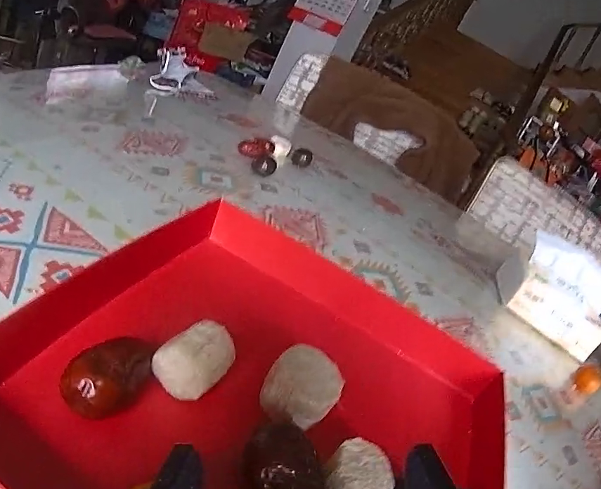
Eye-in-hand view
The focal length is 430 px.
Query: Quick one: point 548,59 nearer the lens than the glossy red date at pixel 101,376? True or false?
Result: False.
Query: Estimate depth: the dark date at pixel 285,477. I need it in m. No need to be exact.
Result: 0.15 m.
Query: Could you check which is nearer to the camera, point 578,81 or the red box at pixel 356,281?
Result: The red box at pixel 356,281.
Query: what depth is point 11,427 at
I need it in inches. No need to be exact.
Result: 5 in.
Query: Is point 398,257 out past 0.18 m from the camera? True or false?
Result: True.
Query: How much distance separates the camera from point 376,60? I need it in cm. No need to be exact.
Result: 361 cm.
